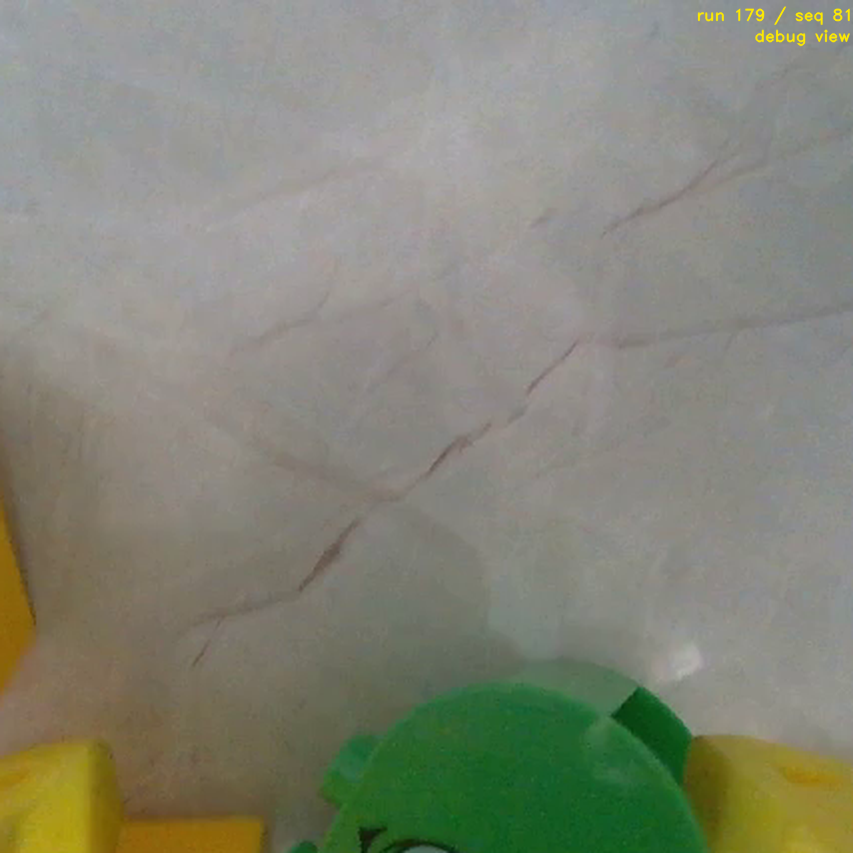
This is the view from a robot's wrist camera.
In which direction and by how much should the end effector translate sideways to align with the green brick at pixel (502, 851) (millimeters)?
right 11

